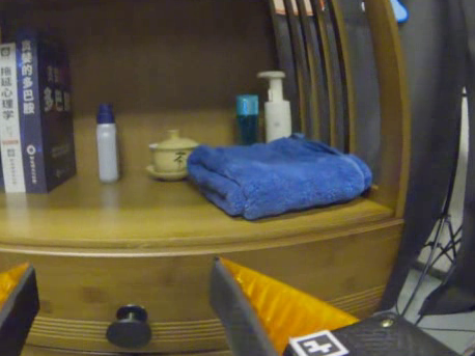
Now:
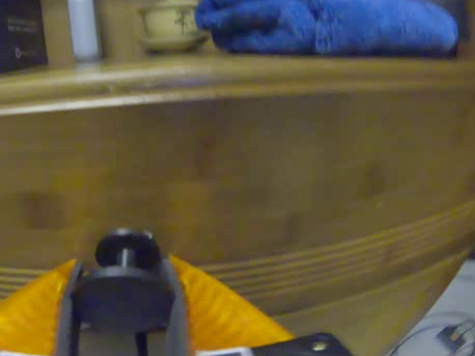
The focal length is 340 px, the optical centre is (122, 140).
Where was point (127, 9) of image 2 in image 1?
[141, 137]
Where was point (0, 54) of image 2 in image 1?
[47, 179]
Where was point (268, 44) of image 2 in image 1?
[222, 205]
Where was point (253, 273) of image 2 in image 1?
[198, 333]
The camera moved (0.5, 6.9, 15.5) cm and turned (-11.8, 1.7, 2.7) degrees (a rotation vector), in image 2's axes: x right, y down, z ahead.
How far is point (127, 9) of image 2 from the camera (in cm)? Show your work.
Match in image 1: (141, 137)
Lens distortion: too large to triangulate
Depth by eye ~ 44.1 cm
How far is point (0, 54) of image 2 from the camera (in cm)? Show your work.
Match in image 1: (47, 179)
Lens distortion: too large to triangulate
Depth by eye ~ 32.9 cm
